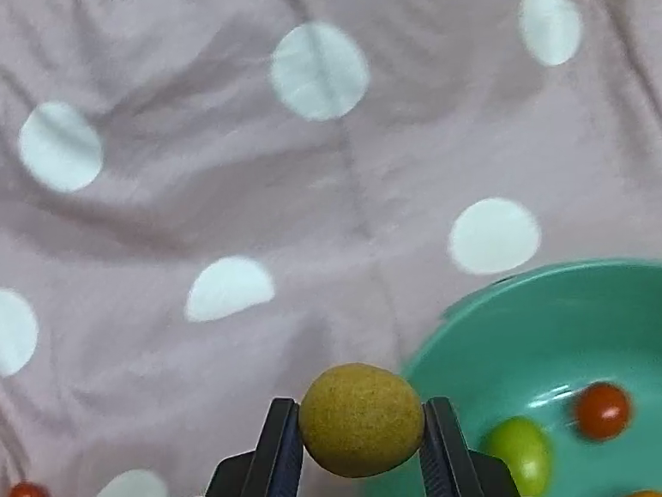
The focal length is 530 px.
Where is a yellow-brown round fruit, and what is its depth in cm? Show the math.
Location: (362, 419)
Edge pixels: (348, 364), (373, 475)
Size in the image = √((373 − 348)² + (475 − 364)²) = 114 px
Physical size ≈ 2.5 cm
Depth = focal length × physical size / size in the image = 530 × 2.5 / 114 = 11.6 cm
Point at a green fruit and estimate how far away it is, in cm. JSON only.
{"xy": [525, 449], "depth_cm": 22.7}
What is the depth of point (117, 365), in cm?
35.1
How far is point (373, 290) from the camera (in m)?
0.378
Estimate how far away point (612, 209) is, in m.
0.366
